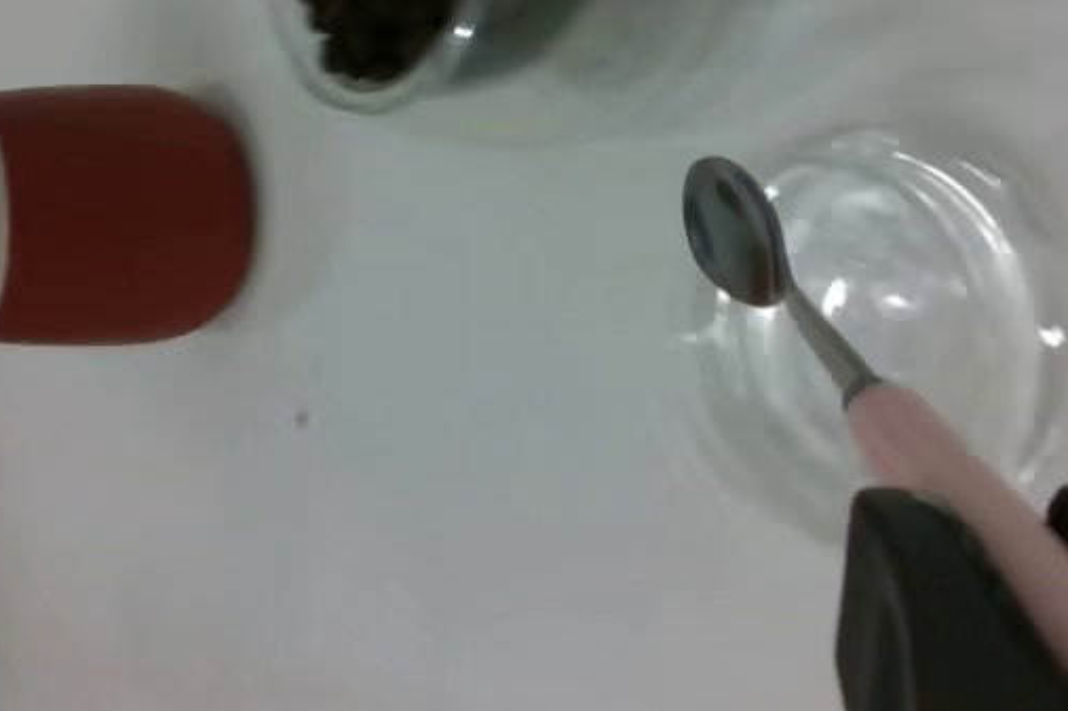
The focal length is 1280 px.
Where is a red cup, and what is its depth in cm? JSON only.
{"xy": [93, 207], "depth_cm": 41.3}
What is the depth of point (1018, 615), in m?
0.098
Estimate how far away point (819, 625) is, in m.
0.285
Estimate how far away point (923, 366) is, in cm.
26.4
